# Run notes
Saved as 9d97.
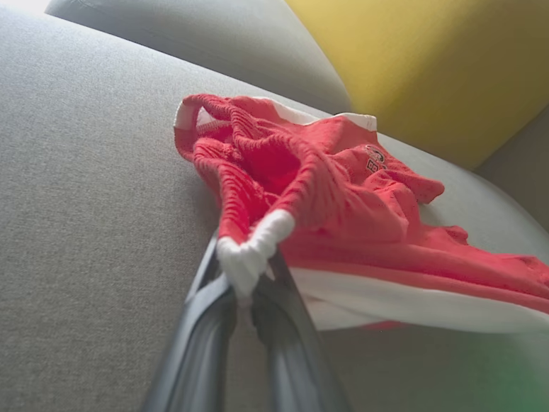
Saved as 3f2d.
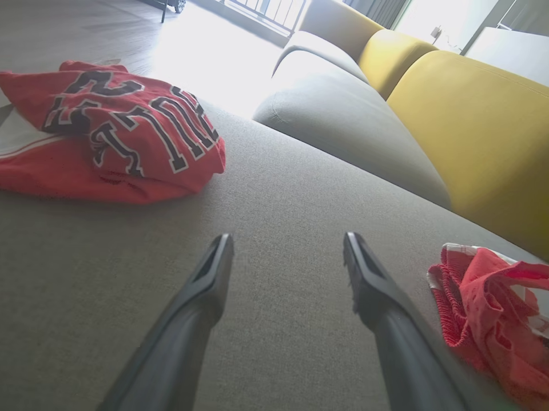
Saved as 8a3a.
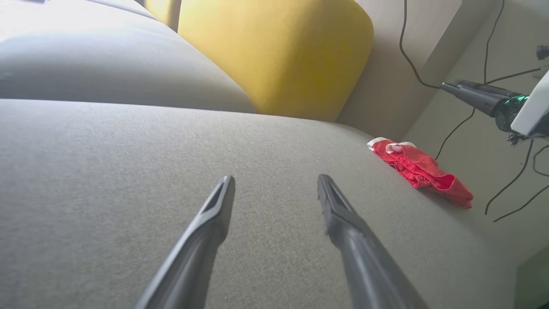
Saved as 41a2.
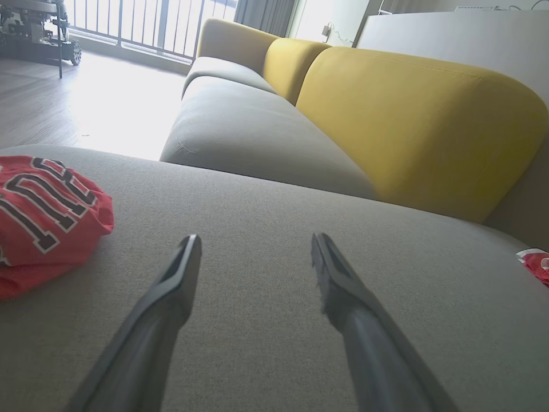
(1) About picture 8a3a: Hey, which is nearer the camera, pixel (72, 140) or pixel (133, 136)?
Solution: pixel (72, 140)
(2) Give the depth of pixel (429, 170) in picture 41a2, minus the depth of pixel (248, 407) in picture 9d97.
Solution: 54 cm
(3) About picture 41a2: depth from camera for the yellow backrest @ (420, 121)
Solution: 71 cm
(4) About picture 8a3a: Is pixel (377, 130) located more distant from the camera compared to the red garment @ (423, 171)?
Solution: yes
